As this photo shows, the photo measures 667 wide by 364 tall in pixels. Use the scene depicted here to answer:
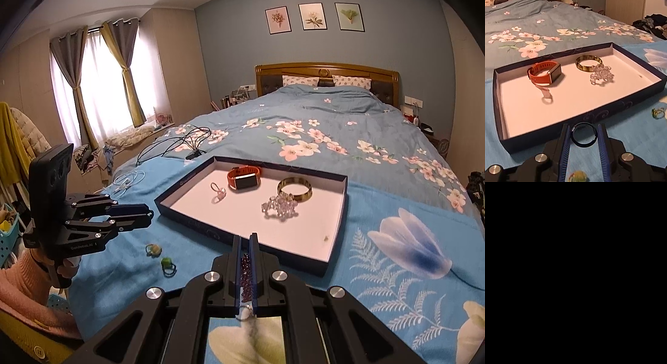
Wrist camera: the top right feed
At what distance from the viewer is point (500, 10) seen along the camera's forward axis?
1.454 meters

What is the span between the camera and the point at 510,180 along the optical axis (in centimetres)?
6.7

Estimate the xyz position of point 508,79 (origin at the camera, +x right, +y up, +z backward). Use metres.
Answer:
(-0.143, 0.024, -0.305)

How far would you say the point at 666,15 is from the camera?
1459 mm

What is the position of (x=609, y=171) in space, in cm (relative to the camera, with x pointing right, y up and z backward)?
(1.7, -4.3, -7.2)

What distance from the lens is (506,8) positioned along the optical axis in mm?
1476

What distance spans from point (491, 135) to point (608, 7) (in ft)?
9.089

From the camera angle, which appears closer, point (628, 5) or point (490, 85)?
point (490, 85)

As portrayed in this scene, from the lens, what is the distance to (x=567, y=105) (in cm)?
24.9

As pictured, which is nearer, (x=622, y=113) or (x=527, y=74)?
(x=622, y=113)

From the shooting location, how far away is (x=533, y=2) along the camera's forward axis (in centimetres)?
156.9

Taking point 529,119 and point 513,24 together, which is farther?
point 513,24

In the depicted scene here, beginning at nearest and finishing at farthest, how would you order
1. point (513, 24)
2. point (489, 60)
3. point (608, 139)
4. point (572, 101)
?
1. point (608, 139)
2. point (572, 101)
3. point (489, 60)
4. point (513, 24)

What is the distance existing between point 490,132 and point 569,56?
0.775 feet

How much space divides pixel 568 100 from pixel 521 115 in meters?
0.082

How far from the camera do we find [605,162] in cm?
7.8

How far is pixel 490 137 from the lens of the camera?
196 mm

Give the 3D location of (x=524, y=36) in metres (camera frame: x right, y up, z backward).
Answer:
(-0.272, 0.285, -0.748)

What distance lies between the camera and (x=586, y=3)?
2.299m

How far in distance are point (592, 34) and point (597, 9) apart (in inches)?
79.82

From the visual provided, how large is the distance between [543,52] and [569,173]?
0.465m

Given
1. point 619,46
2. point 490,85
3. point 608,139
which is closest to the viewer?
point 608,139

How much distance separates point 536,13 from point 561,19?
533 millimetres
